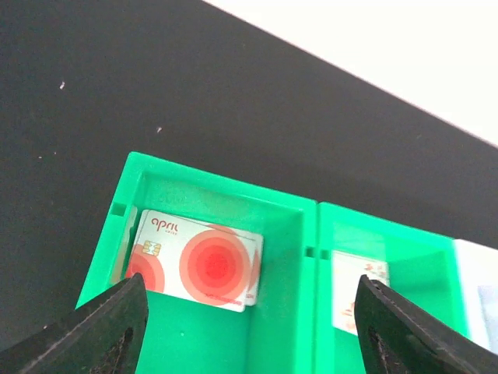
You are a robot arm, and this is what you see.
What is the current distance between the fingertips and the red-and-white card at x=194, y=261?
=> It measures 13.4 centimeters.
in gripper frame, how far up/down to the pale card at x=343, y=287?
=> The up/down offset of the pale card at x=343, y=287 from the tool axis, in the gripper's own frame, is 11.0 centimeters down.
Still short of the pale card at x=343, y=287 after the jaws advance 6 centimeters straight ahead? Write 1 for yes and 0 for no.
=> 1
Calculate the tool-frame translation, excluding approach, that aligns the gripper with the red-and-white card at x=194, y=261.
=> Move the gripper 4.2 centimeters left and 7.2 centimeters down.
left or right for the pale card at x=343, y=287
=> My answer: right.
